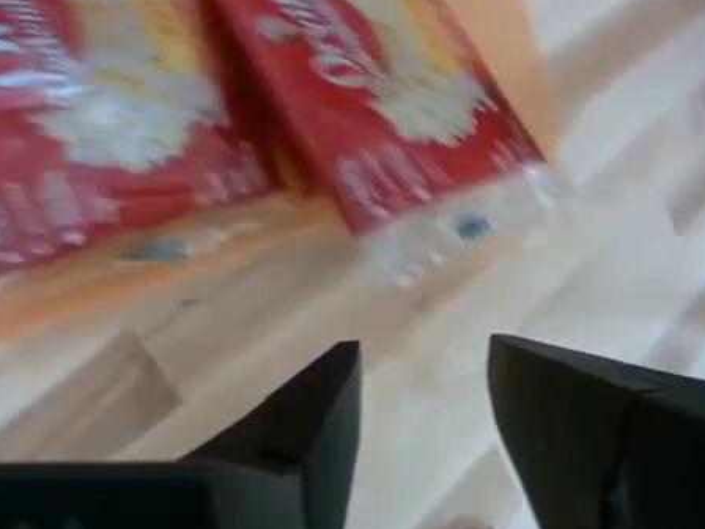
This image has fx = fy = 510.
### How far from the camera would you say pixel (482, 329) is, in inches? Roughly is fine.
Approximately 13 inches.

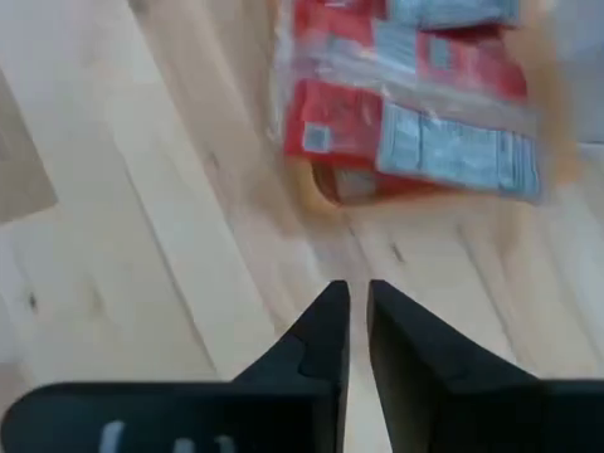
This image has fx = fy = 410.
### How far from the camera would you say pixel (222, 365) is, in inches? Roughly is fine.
Approximately 10 inches.

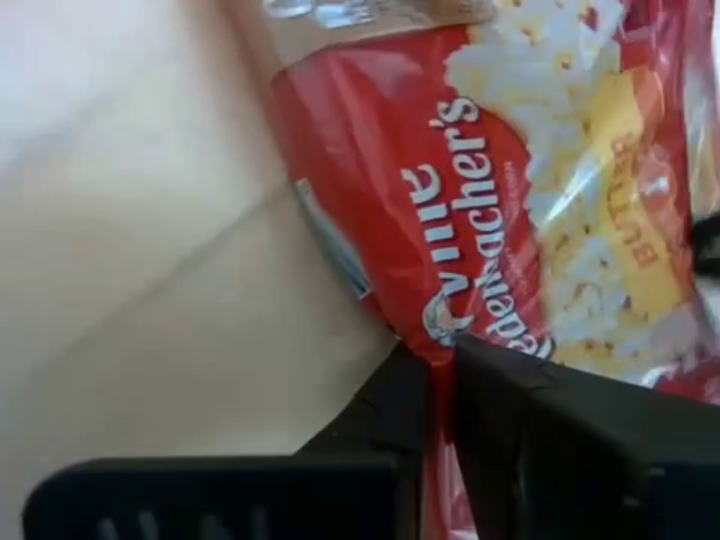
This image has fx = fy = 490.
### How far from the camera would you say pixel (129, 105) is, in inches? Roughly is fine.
Approximately 4 inches.

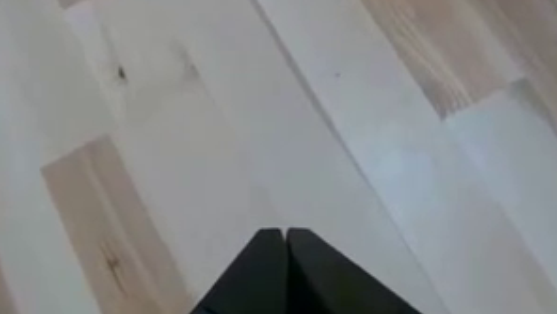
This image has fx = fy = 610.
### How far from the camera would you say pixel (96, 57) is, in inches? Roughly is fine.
Approximately 12 inches.

